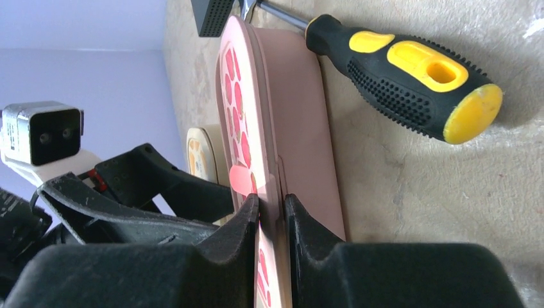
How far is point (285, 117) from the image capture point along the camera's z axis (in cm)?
14.7

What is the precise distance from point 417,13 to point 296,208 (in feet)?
0.31

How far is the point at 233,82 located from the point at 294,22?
64mm

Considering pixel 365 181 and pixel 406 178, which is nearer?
pixel 406 178

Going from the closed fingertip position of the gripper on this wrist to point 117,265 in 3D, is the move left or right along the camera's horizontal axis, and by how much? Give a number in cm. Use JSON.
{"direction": "left", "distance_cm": 1.7}

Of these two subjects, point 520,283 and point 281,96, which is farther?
point 281,96

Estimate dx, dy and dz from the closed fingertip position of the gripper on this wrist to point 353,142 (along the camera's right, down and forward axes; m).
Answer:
(0.046, -0.035, 0.012)

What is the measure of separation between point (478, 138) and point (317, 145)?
3.01 inches

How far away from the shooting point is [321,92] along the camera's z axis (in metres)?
0.16

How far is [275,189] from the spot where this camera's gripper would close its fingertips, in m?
0.02

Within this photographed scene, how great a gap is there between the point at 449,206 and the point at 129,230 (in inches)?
7.55

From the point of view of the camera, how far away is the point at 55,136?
8.46 inches

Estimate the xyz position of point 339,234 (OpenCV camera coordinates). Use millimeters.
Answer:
(38, 46, 168)

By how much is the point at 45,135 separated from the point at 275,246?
0.20 metres

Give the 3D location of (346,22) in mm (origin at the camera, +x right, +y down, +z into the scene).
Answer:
(37, -72, 149)

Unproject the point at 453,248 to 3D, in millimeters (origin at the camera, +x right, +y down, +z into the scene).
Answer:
(22, 11, 34)

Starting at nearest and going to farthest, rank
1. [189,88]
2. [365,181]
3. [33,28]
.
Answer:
[365,181], [189,88], [33,28]

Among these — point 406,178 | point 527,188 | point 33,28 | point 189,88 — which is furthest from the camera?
point 33,28

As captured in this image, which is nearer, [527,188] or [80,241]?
[527,188]

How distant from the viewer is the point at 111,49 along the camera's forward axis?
0.73 m

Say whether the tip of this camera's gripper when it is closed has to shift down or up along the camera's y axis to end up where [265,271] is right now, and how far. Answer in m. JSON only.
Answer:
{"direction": "down", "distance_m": 0.032}

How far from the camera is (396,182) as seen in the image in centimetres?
13.8

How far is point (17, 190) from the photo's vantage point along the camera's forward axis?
2.007 ft

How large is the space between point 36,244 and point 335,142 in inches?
10.66

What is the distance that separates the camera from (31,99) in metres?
0.65

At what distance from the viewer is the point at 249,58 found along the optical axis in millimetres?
134

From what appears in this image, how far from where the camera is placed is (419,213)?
0.423 feet
